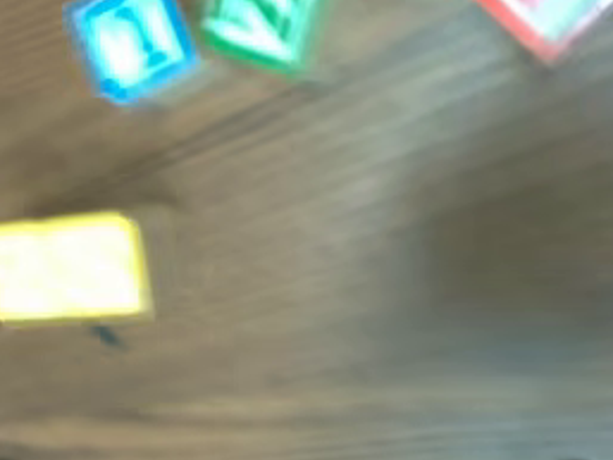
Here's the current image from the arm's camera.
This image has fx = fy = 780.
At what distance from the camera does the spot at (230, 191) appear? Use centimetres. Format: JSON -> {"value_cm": 24.8}
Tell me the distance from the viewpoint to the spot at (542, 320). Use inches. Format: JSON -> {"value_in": 8.8}
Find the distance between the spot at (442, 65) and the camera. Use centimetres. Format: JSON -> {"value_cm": 22.1}
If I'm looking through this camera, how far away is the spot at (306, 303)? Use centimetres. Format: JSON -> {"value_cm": 24.5}
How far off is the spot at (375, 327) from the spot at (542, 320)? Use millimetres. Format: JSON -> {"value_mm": 49}
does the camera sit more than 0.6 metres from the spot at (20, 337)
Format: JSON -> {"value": false}
